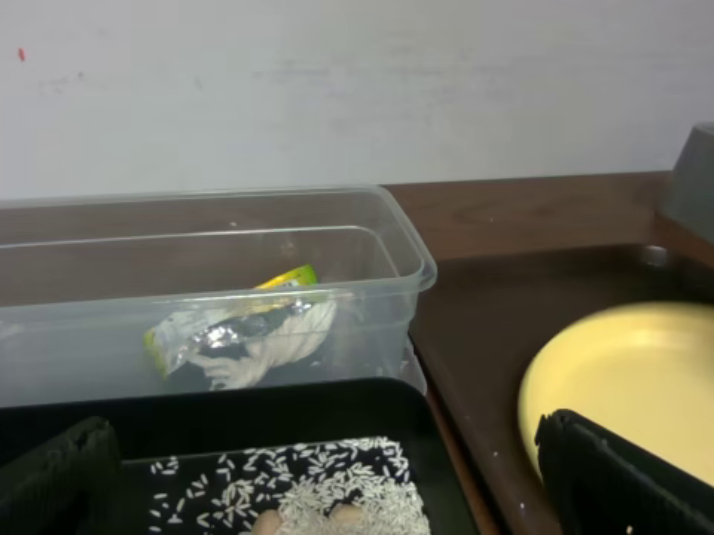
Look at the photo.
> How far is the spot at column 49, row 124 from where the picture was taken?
499mm
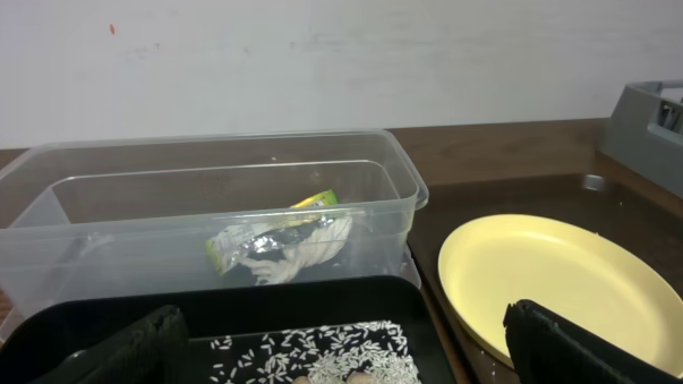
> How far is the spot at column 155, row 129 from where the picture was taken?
560mm
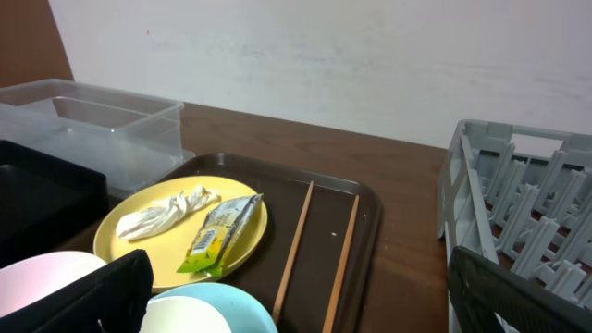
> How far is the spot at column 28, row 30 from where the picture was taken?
789mm
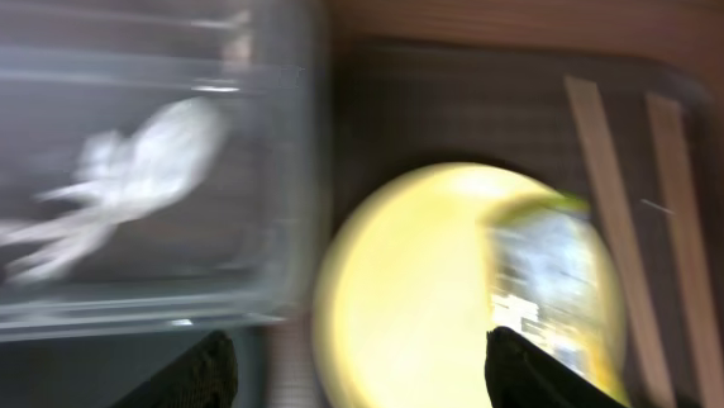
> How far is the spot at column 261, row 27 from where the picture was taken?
252mm
